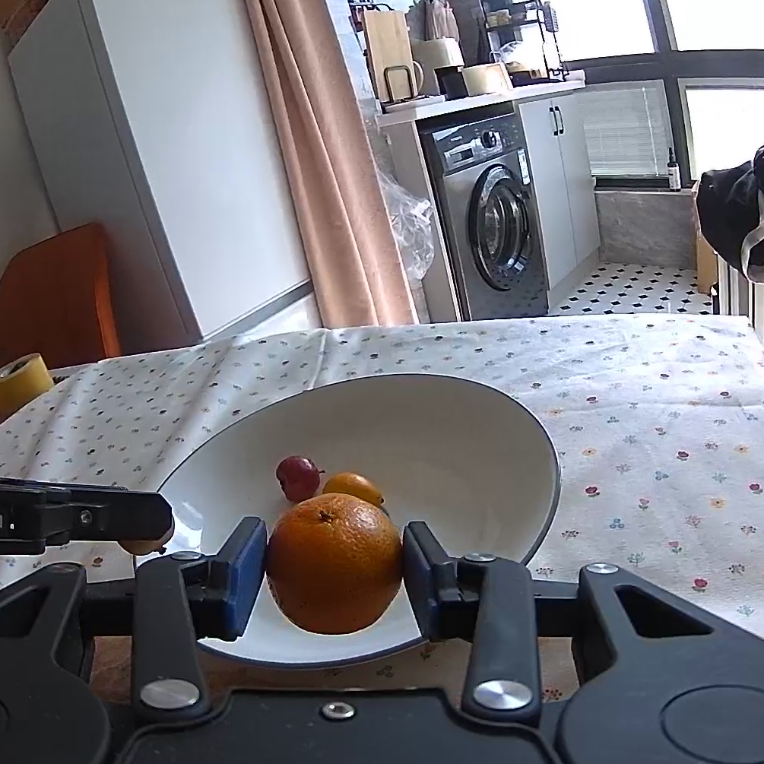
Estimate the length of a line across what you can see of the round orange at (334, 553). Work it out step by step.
True size: about 3.4 cm
Edge pixels: (334, 492), (334, 634)
Size in pixels = 634 - 492 = 142 px
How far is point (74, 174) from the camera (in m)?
1.174
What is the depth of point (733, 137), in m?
1.898
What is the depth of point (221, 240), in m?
1.140
